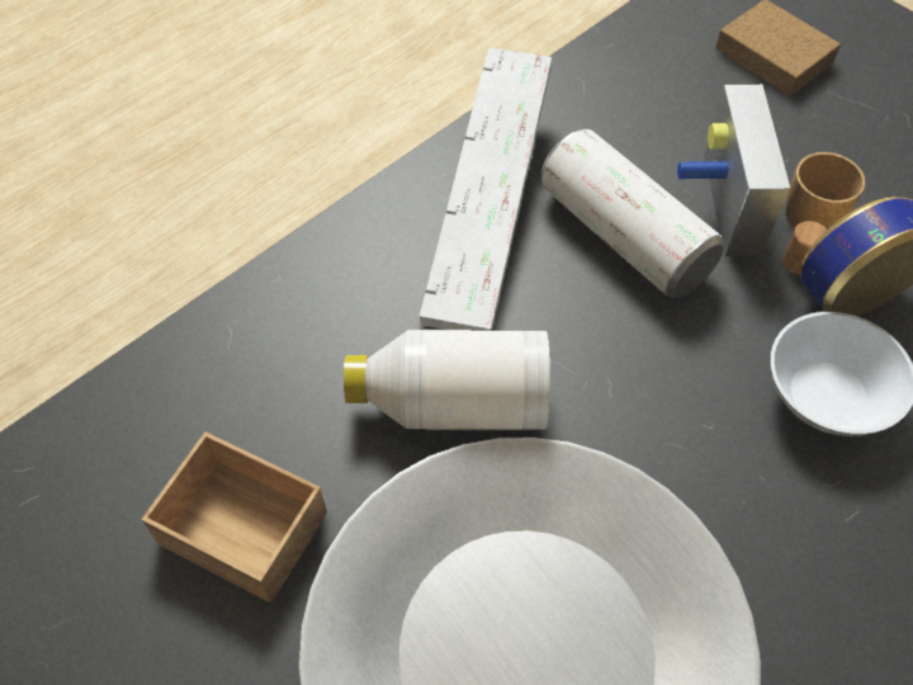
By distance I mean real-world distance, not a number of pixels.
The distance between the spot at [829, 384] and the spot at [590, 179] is 209mm.
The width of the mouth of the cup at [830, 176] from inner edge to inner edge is 44mm.
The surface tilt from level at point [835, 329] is 61°.
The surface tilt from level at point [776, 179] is 0°.
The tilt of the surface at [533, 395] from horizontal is 48°.
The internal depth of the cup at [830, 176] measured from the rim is 37mm.
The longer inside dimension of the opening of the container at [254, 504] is 75mm.
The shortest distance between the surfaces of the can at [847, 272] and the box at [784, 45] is 171mm.
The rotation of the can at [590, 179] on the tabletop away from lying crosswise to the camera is 51°.
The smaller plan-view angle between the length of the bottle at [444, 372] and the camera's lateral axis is 0°.
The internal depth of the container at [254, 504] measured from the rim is 34mm.
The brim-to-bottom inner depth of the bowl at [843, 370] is 29mm.
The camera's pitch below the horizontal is 57°.
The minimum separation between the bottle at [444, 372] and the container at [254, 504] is 59mm.
